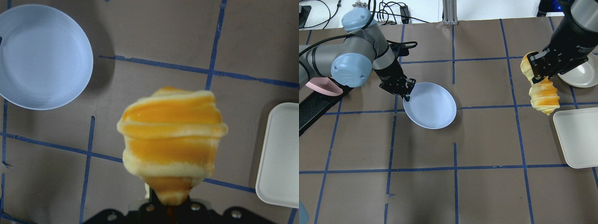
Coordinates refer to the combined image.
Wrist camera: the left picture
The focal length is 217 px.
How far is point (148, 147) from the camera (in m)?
0.121
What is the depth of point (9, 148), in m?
0.575
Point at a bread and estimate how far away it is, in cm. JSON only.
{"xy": [170, 140], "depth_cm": 12.1}
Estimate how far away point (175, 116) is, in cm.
12.3
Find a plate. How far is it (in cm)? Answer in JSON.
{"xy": [41, 56], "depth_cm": 51.2}
